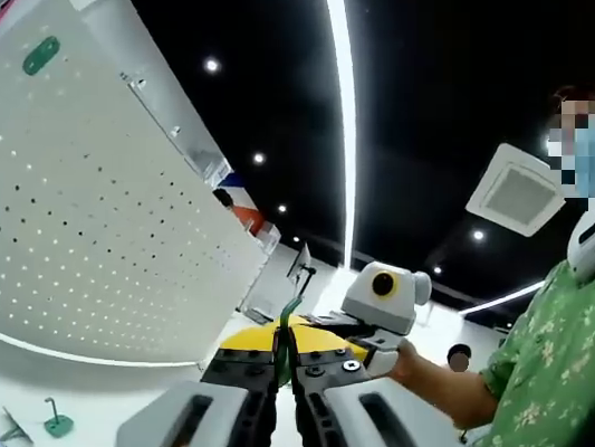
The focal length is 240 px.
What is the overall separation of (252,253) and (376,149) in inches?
95.45

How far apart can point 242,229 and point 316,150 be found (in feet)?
9.132

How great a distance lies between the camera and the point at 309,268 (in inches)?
93.28

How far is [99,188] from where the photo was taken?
0.200 metres

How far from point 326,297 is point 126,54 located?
604.9 cm

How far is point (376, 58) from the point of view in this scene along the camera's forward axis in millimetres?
1618

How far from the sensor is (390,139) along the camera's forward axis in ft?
7.639

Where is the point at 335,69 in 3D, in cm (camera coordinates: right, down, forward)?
(40.2, -149.6, 194.5)

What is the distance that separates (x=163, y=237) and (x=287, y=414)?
1.800ft

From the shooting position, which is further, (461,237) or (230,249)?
(461,237)

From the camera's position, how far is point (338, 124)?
99.87 inches

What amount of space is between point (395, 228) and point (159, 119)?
142.96 inches

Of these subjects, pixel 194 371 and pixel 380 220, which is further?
pixel 380 220

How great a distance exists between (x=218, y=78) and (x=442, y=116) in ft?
8.662

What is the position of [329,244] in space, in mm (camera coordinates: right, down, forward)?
(737, 469, 5321)

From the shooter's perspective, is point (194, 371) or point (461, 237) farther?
point (461, 237)

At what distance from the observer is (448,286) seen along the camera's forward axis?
4123 mm

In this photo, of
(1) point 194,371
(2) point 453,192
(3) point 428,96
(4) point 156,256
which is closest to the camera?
(4) point 156,256

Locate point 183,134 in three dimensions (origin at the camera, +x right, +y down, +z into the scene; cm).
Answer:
(-156.5, -122.8, 283.0)

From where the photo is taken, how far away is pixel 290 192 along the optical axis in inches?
168.60

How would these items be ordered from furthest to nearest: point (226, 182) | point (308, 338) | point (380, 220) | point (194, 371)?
point (226, 182), point (380, 220), point (194, 371), point (308, 338)

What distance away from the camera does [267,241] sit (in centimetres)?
532.1

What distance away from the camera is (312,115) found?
258.6 centimetres
